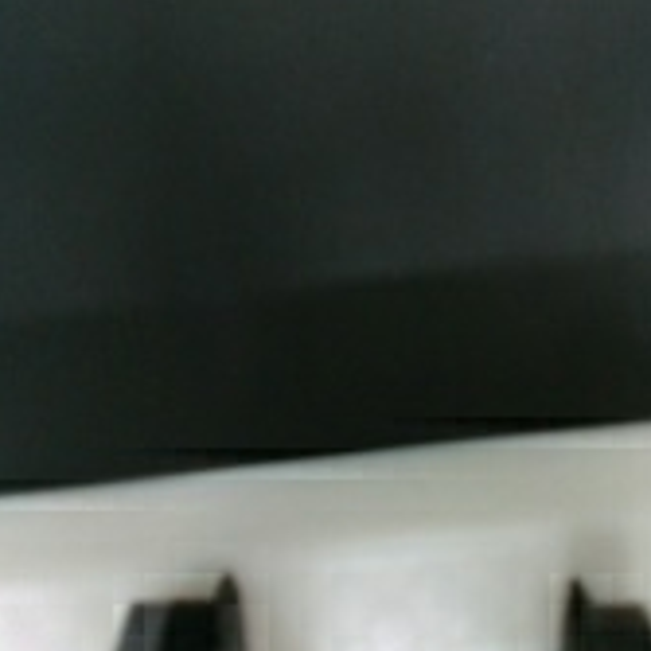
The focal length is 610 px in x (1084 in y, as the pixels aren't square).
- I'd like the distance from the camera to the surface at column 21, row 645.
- It's roughly 3.3 in from the lens.
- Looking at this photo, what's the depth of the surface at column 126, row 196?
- About 3.3 in from the camera.
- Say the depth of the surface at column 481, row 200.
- The depth is 3.2 in.
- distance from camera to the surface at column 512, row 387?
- Approximately 3.4 in.
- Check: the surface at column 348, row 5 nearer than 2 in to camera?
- no
